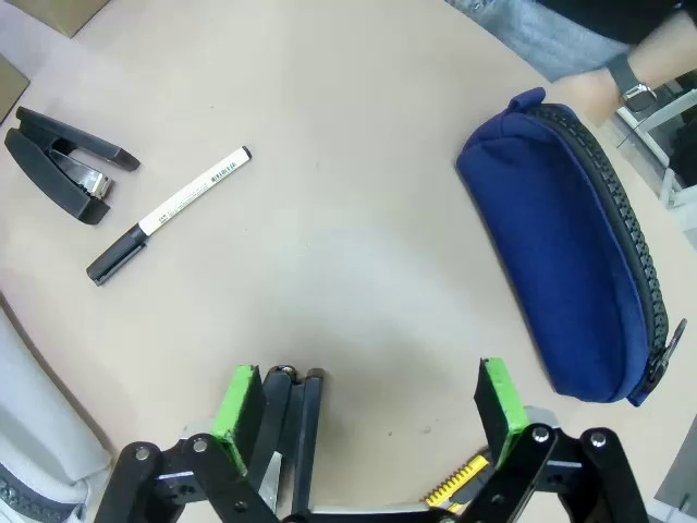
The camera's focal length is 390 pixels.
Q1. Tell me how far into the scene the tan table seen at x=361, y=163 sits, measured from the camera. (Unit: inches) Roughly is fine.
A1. It's about 11 inches away.

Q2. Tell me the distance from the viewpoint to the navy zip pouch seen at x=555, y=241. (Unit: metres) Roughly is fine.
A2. Roughly 0.23 metres.

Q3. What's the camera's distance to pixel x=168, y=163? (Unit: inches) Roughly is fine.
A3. The camera is 10 inches from pixel x=168, y=163.

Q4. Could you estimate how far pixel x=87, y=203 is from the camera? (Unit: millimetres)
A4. Around 218 millimetres.

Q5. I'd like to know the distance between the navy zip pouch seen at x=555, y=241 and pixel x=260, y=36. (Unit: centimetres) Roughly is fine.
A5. About 27 centimetres.

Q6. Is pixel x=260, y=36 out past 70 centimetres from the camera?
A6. Nope.

